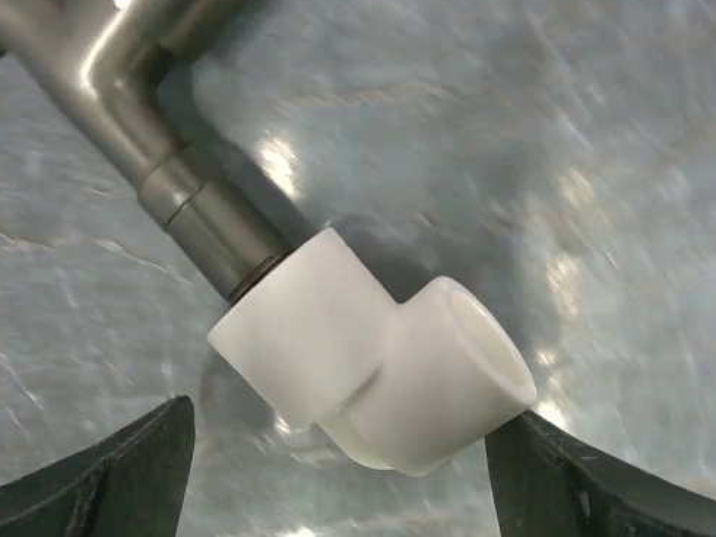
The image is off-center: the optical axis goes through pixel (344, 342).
[request] What translation vector, in inches, points from the camera to the dark grey tap? Axes: x right, y down, z forward.
[reply] (-2.1, -2.5, 4.8)
[request] In inches, what is the displacement from the camera's optical center to the white fitting? Use the axes x right, y down, z forward.
[reply] (0.5, 0.3, 4.8)
